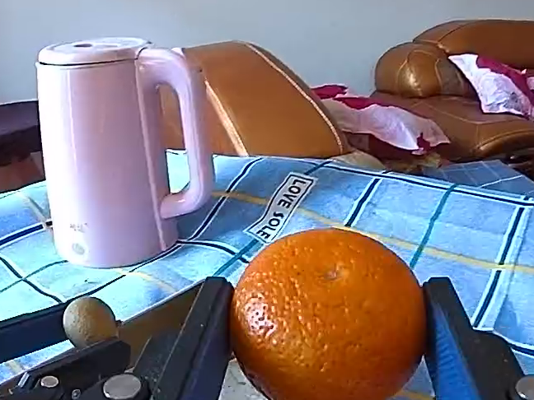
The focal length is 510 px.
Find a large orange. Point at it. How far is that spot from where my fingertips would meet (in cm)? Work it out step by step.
Where the fingertips would meet: pixel (327, 298), depth ≈ 12.9 cm
Large orange: pixel (328, 313), depth ≈ 9.9 cm
Forward = object depth − fingertip depth = 9.9 − 12.9 = -3.0 cm
Right of the fingertips ≈ 0.0 cm
Down from the fingertips ≈ -0.5 cm
Straight-line distance = √(forward² + right² + down²) = √((-3.0)² + 0.0² + (-0.5)²) = 3.0 cm
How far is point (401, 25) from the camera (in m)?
2.707
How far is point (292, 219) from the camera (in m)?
0.513
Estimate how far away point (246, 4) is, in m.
2.348
